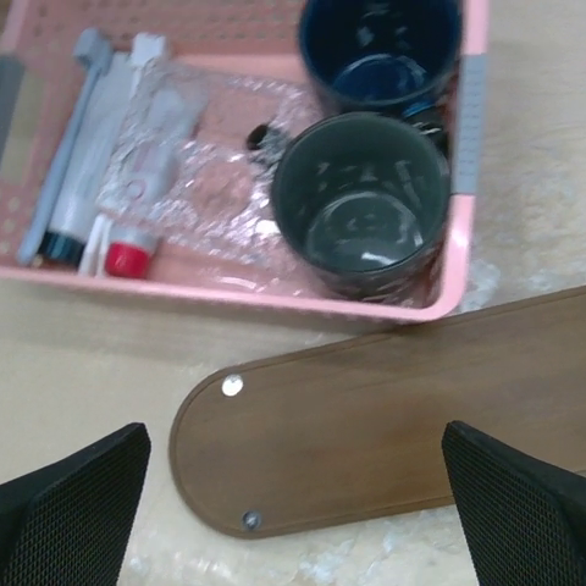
Relative to the gripper, how far over to the left or right is the smooth brown oblong tray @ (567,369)? Use cm. right 14.8
Say whether the pink basket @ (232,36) is left of the gripper. Answer yes or no. yes
